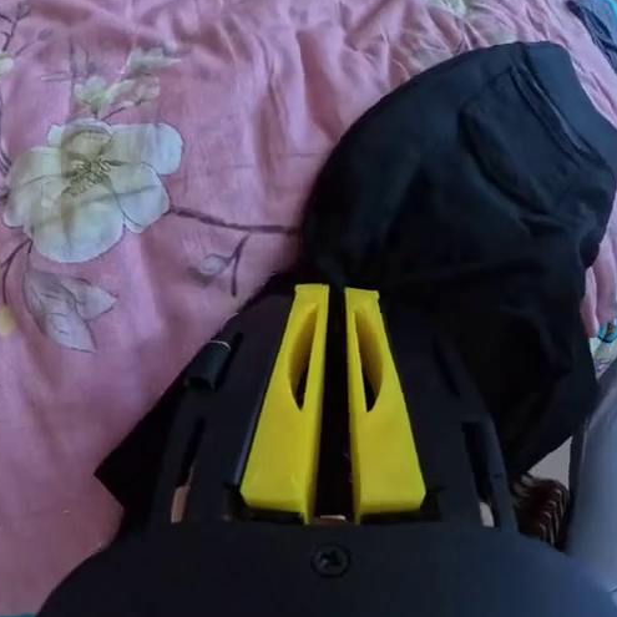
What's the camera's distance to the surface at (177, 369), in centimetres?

15 cm

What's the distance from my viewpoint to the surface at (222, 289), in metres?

0.16 m

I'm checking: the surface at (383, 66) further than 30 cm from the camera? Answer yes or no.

No

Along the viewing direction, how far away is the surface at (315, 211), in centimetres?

17 cm

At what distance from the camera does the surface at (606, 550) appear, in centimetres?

21 cm

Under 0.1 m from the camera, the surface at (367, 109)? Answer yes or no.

No

